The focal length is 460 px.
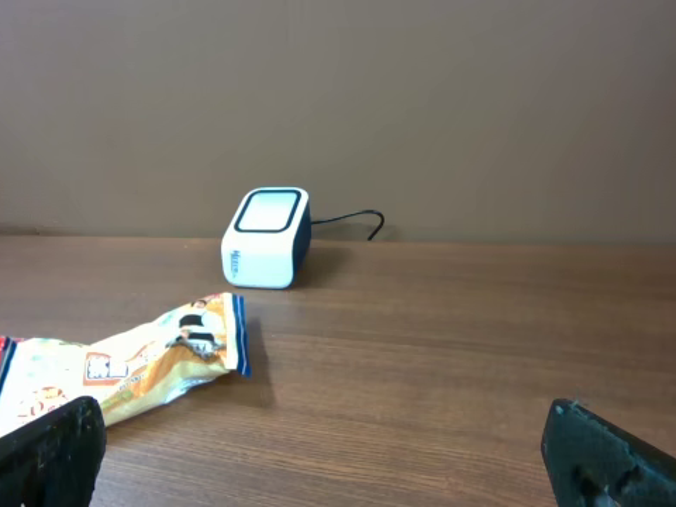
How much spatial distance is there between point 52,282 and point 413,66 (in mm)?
544

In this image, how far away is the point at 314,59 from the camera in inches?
22.24

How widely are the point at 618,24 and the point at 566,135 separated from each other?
0.120 meters

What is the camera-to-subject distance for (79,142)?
693 millimetres

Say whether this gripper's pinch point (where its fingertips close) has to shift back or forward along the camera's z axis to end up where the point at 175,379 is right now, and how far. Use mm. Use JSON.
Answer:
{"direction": "forward", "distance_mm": 267}

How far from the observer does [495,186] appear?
581 mm

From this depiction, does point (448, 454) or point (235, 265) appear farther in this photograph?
point (235, 265)

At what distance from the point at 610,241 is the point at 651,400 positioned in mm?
291

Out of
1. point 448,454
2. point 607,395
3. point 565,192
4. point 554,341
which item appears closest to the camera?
point 448,454

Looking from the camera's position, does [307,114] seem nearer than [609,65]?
No

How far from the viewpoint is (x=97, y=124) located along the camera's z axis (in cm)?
67.2

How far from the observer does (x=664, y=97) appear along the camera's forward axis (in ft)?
1.646

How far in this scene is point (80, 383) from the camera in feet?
1.164

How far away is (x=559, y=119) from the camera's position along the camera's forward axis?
0.532 meters

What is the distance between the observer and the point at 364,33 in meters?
0.539

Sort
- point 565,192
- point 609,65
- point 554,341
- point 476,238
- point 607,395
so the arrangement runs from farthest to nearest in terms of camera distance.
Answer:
point 476,238 → point 565,192 → point 609,65 → point 554,341 → point 607,395

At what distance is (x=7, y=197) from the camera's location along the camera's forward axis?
2.533 feet

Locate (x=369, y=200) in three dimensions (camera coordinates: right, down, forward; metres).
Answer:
(0.043, -0.072, 0.627)

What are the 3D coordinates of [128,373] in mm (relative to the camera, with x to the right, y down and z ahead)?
(-165, 95, 354)

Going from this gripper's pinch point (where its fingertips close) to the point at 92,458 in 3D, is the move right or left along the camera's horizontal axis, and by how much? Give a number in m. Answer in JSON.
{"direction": "left", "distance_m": 0.046}

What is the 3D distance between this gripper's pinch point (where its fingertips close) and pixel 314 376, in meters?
0.303

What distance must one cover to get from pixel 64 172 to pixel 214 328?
1.702 ft

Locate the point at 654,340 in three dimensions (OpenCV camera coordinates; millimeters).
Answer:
(273, 75, 401)

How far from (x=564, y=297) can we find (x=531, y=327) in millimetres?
69

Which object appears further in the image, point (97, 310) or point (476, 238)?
point (476, 238)

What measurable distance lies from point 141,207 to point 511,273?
0.554 m

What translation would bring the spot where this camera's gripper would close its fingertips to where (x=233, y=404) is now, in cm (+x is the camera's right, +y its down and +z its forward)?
(-8.2, 8.7, 27.1)
